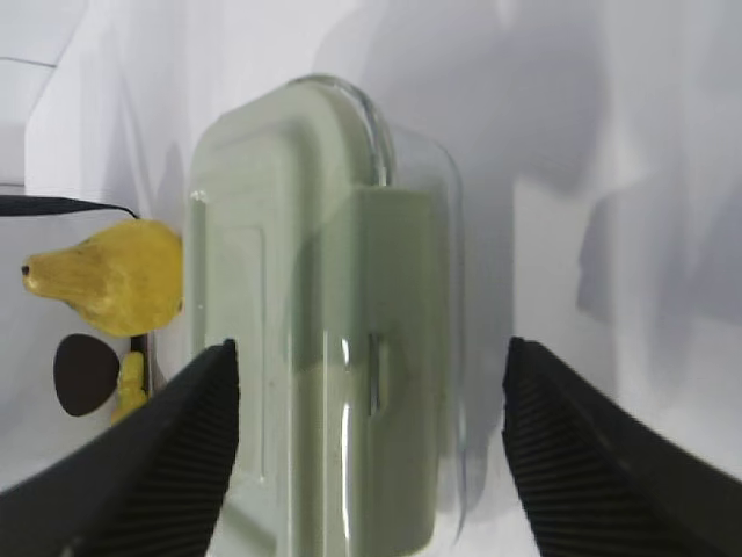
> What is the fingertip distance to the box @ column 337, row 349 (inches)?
~0.5 in
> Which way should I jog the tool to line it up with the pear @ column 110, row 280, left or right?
left
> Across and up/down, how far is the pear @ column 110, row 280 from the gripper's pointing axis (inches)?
5.5 in left, 2.7 in down
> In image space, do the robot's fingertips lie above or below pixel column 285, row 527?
above
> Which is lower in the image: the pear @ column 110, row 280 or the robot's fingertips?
the robot's fingertips
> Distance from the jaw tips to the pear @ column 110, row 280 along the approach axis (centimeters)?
~18.7 cm
